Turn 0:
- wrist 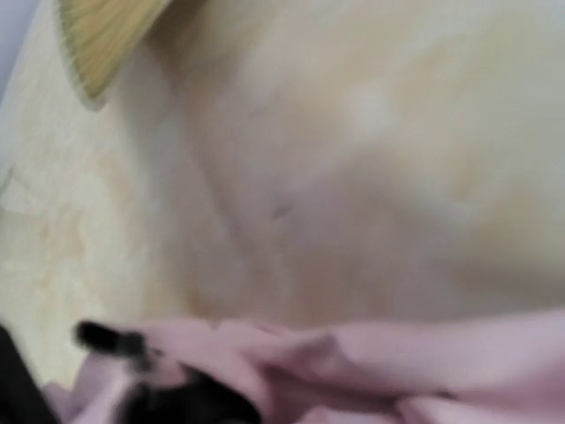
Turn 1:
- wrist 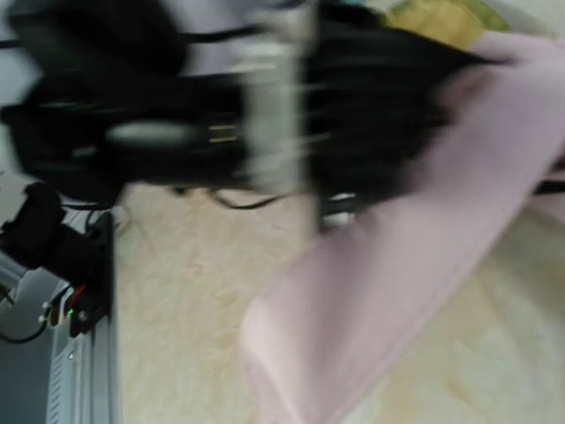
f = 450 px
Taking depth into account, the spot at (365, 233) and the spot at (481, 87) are 0.070 m apart.
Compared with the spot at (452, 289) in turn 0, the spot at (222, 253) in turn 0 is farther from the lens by 0.056 m.
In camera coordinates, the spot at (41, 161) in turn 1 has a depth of 0.237 m.
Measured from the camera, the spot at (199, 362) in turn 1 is 0.332 m away.
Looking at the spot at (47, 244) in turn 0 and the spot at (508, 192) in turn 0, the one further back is the spot at (47, 244) in turn 0.
